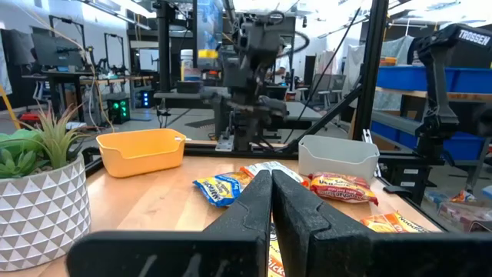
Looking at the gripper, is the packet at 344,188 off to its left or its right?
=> Right.
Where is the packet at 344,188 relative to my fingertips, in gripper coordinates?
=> Right: 0.184 meters, down: 0.208 meters, forward: 0.347 meters.
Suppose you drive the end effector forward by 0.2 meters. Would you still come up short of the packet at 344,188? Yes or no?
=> Yes.
